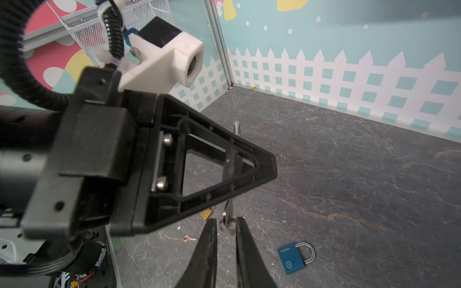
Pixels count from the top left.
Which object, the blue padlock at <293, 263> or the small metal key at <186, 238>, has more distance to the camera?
The small metal key.

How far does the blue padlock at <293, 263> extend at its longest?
About 7 cm.

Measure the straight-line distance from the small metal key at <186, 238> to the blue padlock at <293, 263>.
About 23 cm.

